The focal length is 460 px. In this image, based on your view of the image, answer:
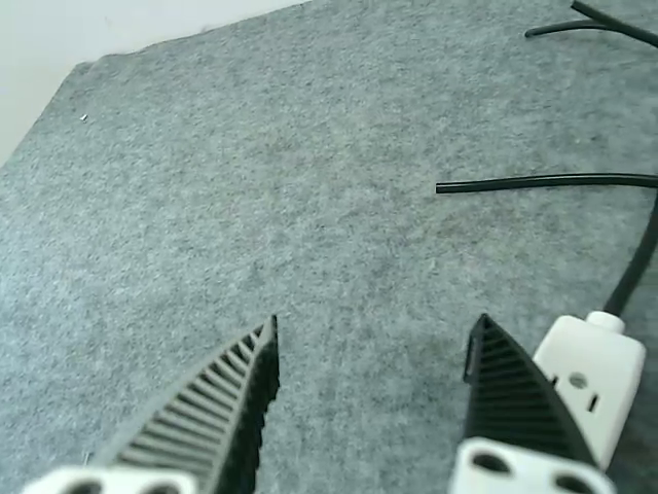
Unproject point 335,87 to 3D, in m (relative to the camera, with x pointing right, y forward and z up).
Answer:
(0.006, 0.312, 0.108)

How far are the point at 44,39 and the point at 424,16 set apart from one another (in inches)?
16.55

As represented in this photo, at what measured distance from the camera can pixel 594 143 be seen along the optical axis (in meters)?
0.218

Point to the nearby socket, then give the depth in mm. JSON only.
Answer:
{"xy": [591, 376], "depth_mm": 148}

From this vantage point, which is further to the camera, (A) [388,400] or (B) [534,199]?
(B) [534,199]

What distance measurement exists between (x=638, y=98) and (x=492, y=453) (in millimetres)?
220

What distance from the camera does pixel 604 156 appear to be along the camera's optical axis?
0.698ft

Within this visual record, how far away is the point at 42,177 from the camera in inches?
15.16

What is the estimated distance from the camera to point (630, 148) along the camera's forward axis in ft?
0.690

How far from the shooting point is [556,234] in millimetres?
200

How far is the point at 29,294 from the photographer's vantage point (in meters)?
0.305

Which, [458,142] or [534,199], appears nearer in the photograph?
[534,199]

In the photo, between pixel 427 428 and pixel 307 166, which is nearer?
pixel 427 428

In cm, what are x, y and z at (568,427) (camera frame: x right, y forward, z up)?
(4.4, 8.5, -3.3)

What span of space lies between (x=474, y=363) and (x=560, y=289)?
10.2 cm

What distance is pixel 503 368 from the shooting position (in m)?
0.102

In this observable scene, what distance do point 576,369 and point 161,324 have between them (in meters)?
0.197

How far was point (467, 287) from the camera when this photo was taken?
0.660 feet
